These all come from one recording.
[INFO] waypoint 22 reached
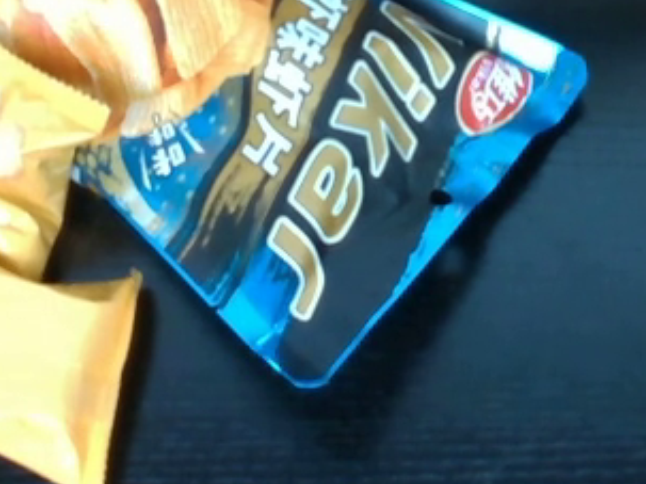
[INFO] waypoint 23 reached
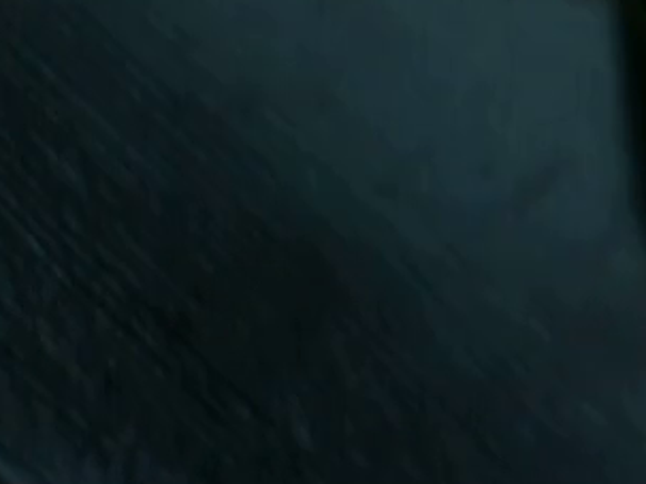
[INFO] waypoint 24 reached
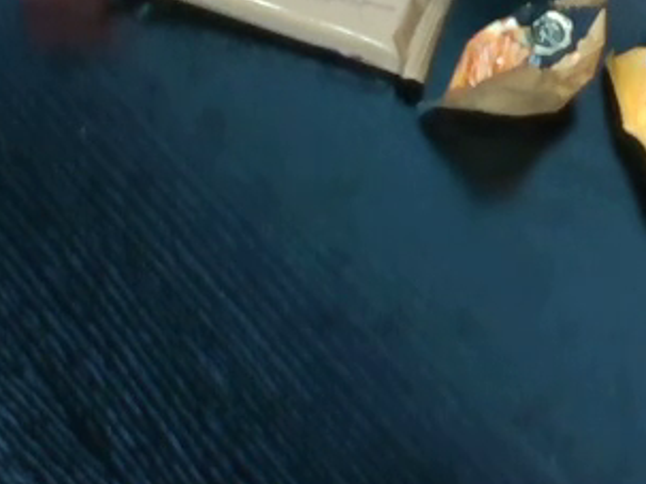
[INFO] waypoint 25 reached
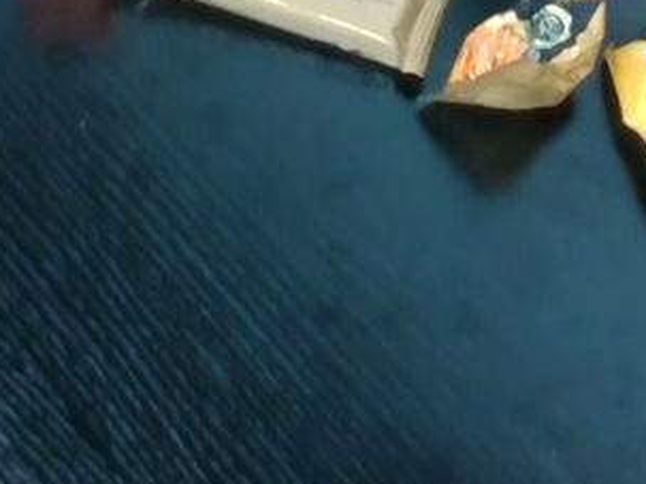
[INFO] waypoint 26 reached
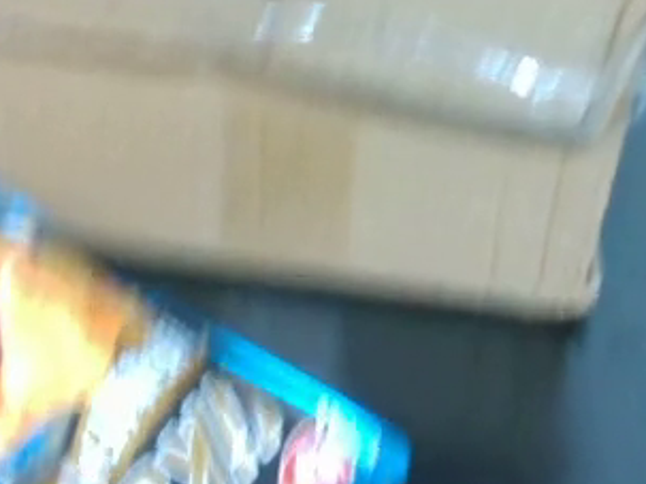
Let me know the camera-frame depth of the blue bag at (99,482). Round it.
40 centimeters
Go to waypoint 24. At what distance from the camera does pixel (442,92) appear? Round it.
49 centimeters
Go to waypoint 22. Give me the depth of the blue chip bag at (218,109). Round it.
41 centimeters
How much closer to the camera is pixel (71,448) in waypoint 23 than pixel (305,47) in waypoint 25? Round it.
10 centimeters
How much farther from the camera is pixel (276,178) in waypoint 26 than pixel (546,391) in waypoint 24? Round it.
7 centimeters
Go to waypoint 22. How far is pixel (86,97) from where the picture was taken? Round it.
42 centimeters
